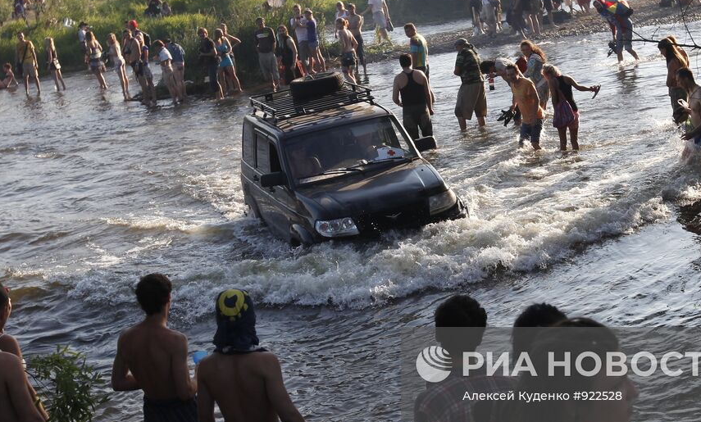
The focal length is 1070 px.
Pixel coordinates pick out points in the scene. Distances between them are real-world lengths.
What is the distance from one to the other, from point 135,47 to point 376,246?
19.2 m

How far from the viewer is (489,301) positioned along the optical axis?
1050 cm

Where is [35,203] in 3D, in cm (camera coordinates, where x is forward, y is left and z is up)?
(1976, 574, 14)

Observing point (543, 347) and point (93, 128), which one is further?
point (93, 128)

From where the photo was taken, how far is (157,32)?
38.1m

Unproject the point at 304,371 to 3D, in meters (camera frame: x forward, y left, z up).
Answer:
(9.53, 0.40, -1.42)

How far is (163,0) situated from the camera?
148 ft

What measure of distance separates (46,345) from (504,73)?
828cm

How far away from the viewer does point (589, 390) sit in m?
3.26

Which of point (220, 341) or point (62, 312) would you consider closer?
point (220, 341)

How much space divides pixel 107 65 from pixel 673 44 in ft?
88.6

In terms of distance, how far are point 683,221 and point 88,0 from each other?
42.0 metres

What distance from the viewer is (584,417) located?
327 cm

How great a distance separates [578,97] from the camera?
21209mm

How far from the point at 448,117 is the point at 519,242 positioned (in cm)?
986

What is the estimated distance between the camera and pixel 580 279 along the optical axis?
35.1ft

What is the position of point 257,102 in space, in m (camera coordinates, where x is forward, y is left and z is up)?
(13.85, 1.21, 1.42)

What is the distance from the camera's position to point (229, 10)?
122 ft

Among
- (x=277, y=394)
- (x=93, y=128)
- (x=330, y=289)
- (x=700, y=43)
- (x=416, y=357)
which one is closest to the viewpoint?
(x=277, y=394)

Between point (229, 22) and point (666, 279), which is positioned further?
point (229, 22)

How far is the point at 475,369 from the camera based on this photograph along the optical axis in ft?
14.1

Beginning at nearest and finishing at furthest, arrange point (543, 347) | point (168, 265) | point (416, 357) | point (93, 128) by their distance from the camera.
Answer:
point (543, 347)
point (416, 357)
point (168, 265)
point (93, 128)

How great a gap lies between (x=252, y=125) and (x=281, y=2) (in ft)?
73.4
